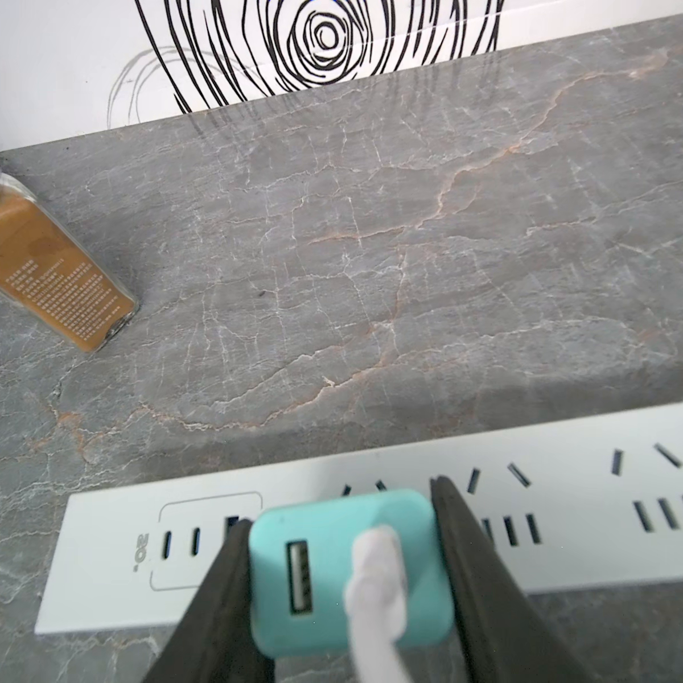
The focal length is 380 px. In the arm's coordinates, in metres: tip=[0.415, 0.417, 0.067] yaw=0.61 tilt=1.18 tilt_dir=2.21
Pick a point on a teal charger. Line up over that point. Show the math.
Teal charger: at (321, 627)
Spot straight below the gripper: (342, 559)
Error right in the picture ~ -0.002 m
Error up in the picture ~ -0.015 m
Picture right, in the arm's axes = (cos(yaw), sin(yaw)) = (cos(0.61), sin(0.61)) = (0.820, 0.573)
Picture up, in the arm's axes = (-sin(yaw), cos(yaw)) = (-0.573, 0.820)
Move = error right * picture right + error up * picture up = -0.002 * (0.820, 0.573) + (-0.015) * (-0.573, 0.820) = (0.007, -0.013) m
Goal = tip + move = (0.415, 0.417) + (0.007, -0.013) = (0.422, 0.404) m
Length of the move = sqrt(0.007**2 + (-0.013)**2) = 0.015 m
Already lined up (within 0.02 m)? 0.015 < 0.02, so yes
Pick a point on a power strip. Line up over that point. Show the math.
Power strip: at (628, 502)
Spot straight below the gripper: (342, 559)
Error right in the picture ~ 0.087 m
Error up in the picture ~ 0.018 m
Picture right, in the arm's axes = (cos(yaw), sin(yaw)) = (cos(0.61), sin(0.61)) = (0.820, 0.573)
Picture up, in the arm's axes = (-sin(yaw), cos(yaw)) = (-0.573, 0.820)
Move = error right * picture right + error up * picture up = 0.087 * (0.820, 0.573) + 0.018 * (-0.573, 0.820) = (0.061, 0.065) m
Goal = tip + move = (0.415, 0.417) + (0.061, 0.065) = (0.476, 0.482) m
Length of the move = sqrt(0.061**2 + 0.065**2) = 0.089 m
Already lined up (within 0.02 m)? 0.089 >= 0.02, so no
